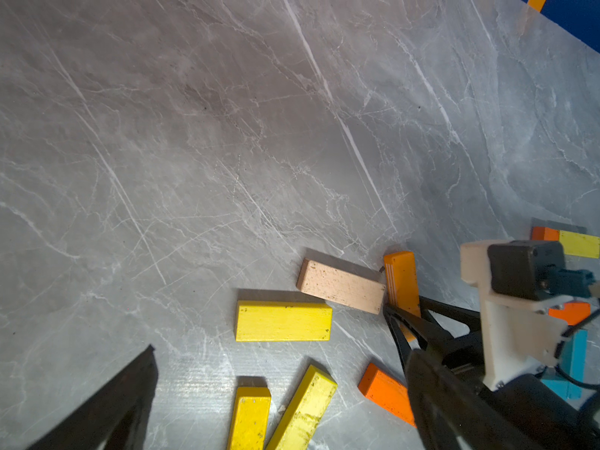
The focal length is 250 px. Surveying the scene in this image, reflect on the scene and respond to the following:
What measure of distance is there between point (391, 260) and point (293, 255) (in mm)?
104

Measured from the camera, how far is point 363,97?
26.8 cm

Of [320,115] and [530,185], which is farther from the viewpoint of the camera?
[530,185]

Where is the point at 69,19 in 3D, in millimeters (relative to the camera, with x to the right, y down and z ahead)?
(-175, -146, 177)

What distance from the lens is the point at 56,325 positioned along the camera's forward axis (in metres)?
0.179

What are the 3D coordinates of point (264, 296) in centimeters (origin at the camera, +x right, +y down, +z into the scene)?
(-3.4, 6.3, 23.6)

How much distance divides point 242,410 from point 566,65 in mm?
587

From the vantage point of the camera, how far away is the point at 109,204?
0.189 metres

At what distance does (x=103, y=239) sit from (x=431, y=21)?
39.7 cm

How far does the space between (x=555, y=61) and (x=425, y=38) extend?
0.230 metres

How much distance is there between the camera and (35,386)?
0.175m

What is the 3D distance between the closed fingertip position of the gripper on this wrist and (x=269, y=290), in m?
0.144

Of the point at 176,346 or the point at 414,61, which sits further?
the point at 414,61

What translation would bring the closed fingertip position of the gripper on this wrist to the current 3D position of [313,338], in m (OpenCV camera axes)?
(0.018, 0.050, 0.142)

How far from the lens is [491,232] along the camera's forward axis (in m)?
0.334

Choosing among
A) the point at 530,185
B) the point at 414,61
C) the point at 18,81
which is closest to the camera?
the point at 18,81

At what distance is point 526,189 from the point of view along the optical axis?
1.168 feet

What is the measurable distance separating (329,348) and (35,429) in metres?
0.241

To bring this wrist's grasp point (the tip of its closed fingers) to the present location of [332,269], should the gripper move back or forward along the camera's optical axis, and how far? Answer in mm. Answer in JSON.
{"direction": "forward", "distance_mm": 147}

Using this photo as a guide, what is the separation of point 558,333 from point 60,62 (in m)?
0.391

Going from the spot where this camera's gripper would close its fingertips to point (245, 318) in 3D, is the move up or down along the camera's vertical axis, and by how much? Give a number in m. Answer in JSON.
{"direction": "down", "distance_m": 0.026}

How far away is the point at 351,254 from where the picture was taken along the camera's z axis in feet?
0.873

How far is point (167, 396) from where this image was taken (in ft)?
0.679

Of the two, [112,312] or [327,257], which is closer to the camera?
[112,312]

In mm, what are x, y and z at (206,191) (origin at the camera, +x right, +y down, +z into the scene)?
(-82, -28, 214)

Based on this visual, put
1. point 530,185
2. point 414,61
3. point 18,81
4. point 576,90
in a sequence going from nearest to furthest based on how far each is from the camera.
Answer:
point 18,81
point 414,61
point 530,185
point 576,90

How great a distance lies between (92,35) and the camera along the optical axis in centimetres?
18.3
